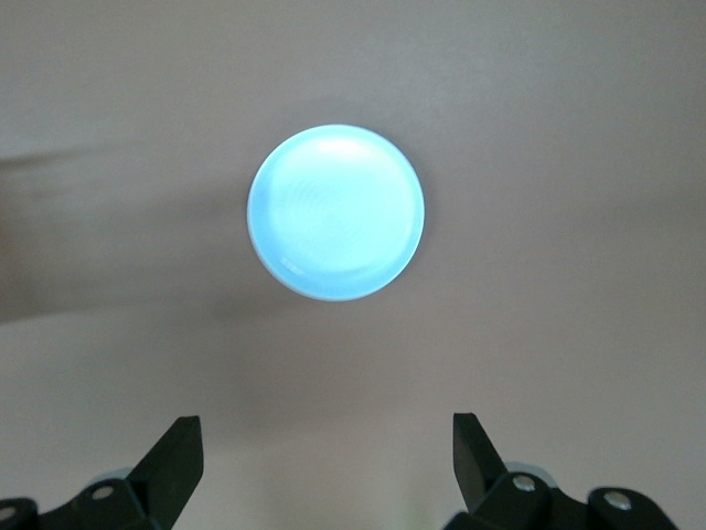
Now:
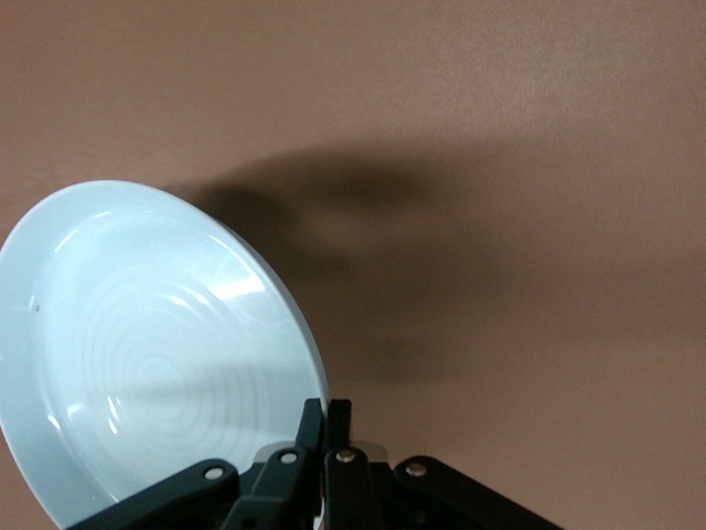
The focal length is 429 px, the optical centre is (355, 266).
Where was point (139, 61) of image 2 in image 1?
[246, 69]
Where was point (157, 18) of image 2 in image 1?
[259, 49]
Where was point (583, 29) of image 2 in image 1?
[451, 77]
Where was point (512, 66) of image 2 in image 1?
[424, 89]
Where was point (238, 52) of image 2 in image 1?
[301, 70]
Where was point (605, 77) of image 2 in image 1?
[459, 97]
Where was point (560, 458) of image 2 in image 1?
[445, 274]
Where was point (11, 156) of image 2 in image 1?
[156, 113]
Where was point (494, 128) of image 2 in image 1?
[416, 115]
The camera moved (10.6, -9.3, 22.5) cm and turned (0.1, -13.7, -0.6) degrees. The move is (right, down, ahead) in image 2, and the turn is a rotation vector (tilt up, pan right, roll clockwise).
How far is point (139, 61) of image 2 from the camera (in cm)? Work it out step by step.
In image 1: (246, 69)
Lens distortion: small
Corrected for the turn = (246, 69) rotated by (-0.1, 13.7, 0.6) degrees = (353, 75)
Disparity in x = 353 − 139 = 214 px
Pixels from centre = 353 − 355 = -2 px
Depth = (focal length × move right − pixels from centre × move ahead) ÷ disparity = (429 × 10.6 − (-2) × 22.5) ÷ 214 = (4547.4 − (-45)) ÷ 214 = 4592.4 ÷ 214 = 21.5 cm
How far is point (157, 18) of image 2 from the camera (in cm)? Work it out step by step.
In image 1: (259, 49)
Lens distortion: small
Corrected for the turn = (259, 49) rotated by (-0.1, 13.7, 0.6) degrees = (365, 55)
Disparity in x = 365 − 157 = 208 px
Pixels from centre = 365 − 355 = 10 px
Depth = (focal length × move right − pixels from centre × move ahead) ÷ disparity = (429 × 10.6 − 10 × 22.5) ÷ 208 = (4547.4 − 225) ÷ 208 = 4322.4 ÷ 208 = 20.8 cm
